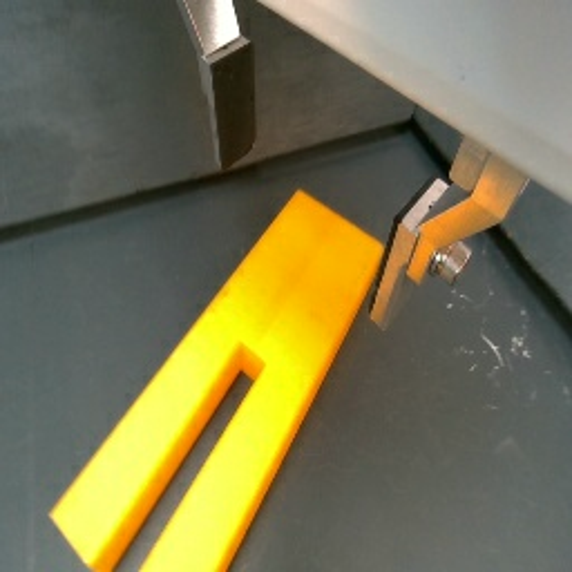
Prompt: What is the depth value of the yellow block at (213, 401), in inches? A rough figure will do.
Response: 6 in

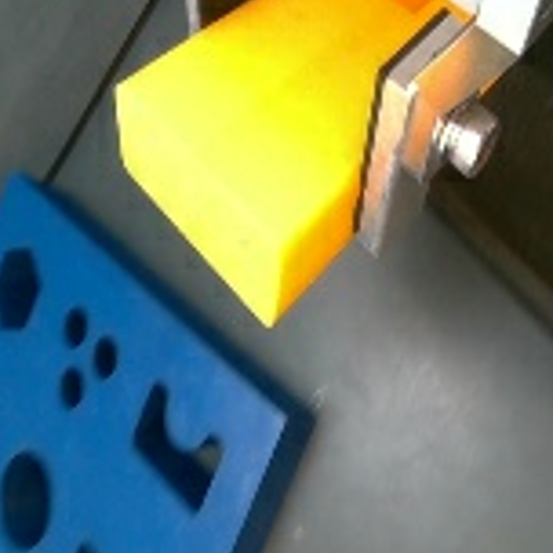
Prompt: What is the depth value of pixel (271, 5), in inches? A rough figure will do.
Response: 6 in

